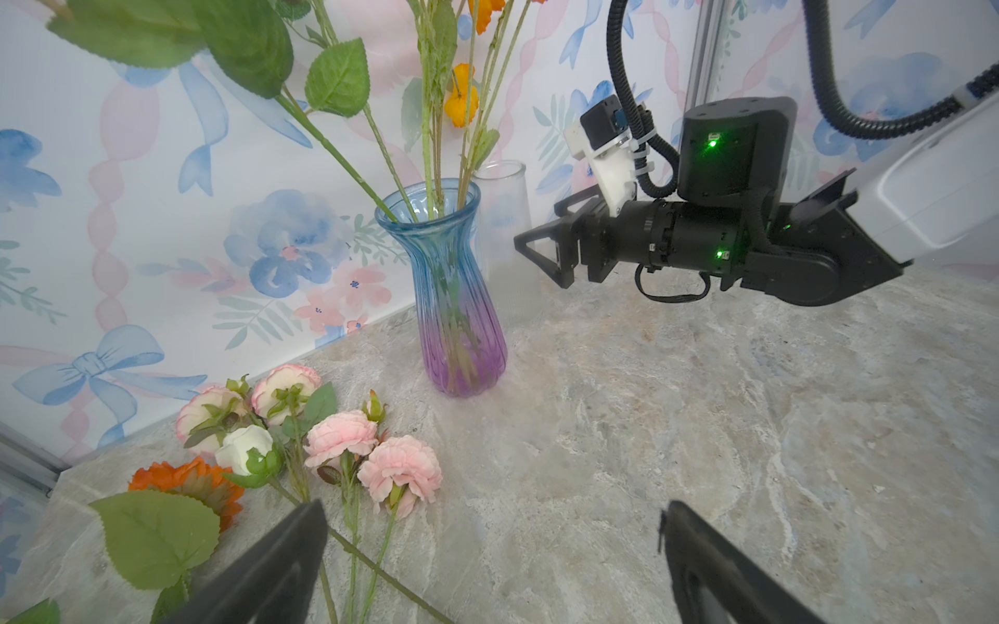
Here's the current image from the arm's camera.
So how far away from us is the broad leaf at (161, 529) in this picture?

About 299mm

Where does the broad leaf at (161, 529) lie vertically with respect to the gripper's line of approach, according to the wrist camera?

Down by 196mm

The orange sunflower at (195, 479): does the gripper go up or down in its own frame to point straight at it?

Down

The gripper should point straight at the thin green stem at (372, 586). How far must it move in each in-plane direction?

Left by 95mm and down by 223mm

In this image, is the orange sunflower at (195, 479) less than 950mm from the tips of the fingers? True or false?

True

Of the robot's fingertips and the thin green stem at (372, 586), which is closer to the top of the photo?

The robot's fingertips

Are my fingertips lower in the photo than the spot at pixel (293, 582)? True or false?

False

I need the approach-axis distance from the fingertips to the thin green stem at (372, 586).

About 105mm

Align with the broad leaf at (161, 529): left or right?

Left

